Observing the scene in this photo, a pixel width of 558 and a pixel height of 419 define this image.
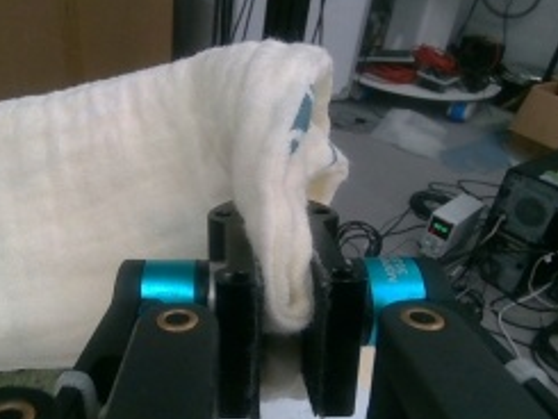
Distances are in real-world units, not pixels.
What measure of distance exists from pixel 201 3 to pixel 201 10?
0.089 feet

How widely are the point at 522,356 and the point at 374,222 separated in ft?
2.13

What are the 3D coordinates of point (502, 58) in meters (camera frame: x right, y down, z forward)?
(1.314, -0.900, 3.152)

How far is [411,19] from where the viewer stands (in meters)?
2.82

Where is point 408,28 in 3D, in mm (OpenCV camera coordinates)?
(700, -992, 2847)

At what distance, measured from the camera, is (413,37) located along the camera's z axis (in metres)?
2.84

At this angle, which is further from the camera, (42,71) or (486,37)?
(486,37)

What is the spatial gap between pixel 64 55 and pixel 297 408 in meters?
1.65

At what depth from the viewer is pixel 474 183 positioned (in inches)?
85.59

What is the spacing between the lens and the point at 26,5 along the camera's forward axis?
4.927 feet

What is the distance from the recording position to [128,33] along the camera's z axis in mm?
1726

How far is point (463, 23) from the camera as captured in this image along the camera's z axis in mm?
3185

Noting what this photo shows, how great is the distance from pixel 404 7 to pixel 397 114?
69.5 centimetres

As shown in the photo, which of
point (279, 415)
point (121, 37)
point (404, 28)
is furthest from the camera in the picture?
point (404, 28)

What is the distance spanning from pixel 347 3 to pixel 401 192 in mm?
847

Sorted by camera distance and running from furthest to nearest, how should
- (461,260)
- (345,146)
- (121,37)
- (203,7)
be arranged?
(345,146) > (203,7) > (121,37) > (461,260)

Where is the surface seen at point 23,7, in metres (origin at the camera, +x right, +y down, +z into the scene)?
(-0.812, -0.645, 1.504)

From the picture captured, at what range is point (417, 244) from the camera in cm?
173.2

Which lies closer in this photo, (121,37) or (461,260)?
(461,260)

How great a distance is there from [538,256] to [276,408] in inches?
51.81

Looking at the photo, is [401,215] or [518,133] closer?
[401,215]

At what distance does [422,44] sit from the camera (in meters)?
2.78

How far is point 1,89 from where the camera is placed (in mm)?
1592
